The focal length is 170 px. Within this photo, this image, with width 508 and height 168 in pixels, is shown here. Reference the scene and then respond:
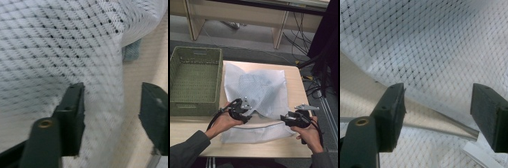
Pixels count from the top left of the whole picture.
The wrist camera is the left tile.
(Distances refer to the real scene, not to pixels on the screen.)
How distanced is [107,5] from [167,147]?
10.1 centimetres

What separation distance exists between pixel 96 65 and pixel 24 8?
64 millimetres

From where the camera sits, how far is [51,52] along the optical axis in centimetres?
12.4

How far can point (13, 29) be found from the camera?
117 mm

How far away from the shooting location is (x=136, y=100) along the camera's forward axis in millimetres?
166

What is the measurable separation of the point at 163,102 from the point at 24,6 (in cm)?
10.7

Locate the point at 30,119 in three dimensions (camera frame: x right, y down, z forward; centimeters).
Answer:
(-3.8, 2.6, 12.2)

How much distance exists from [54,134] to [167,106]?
5.2 cm

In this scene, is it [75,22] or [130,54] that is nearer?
[75,22]

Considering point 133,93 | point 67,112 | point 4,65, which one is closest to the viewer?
point 67,112

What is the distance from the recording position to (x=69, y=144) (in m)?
0.077

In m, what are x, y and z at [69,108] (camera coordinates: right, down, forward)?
(-0.006, 0.011, 0.077)

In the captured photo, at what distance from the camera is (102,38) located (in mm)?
126

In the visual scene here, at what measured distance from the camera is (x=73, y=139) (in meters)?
0.077

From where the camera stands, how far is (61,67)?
128mm

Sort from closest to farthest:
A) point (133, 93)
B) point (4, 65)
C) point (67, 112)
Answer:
point (67, 112)
point (4, 65)
point (133, 93)

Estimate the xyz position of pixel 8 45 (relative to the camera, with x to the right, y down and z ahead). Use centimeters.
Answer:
(-5.2, -2.6, 11.8)

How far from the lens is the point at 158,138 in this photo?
0.078 m

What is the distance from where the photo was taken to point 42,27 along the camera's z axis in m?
0.119

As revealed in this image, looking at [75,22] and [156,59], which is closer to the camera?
[75,22]

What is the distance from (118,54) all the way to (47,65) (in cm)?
5.5

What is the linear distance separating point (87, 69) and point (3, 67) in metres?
0.060
